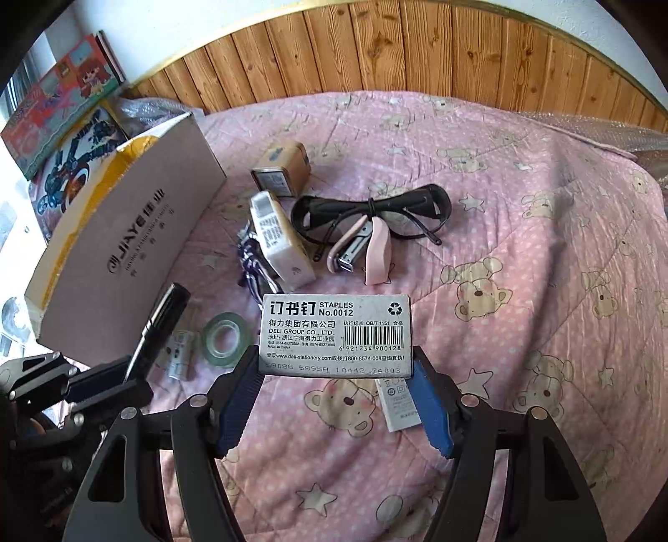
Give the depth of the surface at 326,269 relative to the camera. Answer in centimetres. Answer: 22.3 centimetres
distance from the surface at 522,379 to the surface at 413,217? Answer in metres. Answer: 0.166 metres
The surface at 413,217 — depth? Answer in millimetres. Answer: 219 millimetres
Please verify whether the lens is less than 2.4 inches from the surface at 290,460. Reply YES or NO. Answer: NO
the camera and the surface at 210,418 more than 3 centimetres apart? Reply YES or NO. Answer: YES
